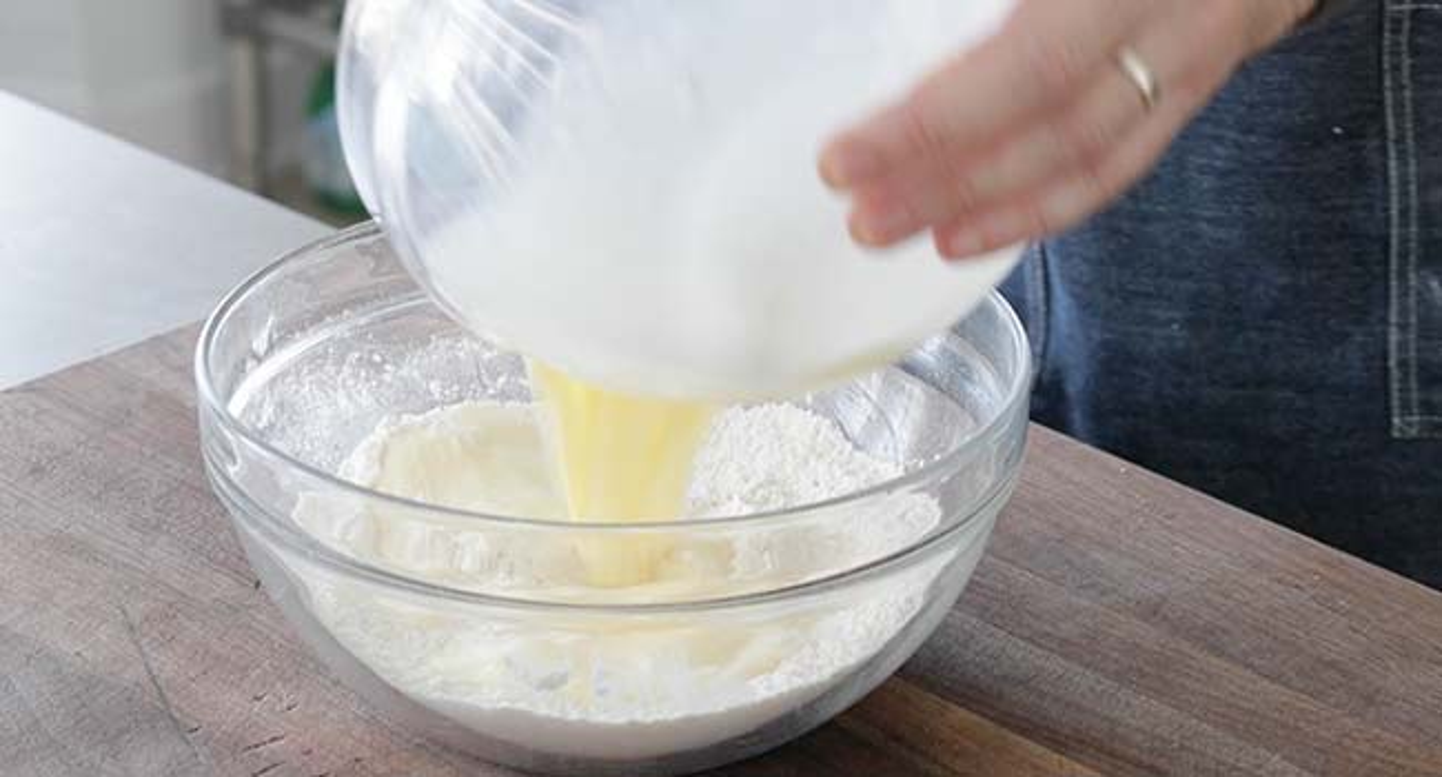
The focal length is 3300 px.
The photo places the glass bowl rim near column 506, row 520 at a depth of 91.4 centimetres.
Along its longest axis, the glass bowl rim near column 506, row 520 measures 24.0 centimetres.
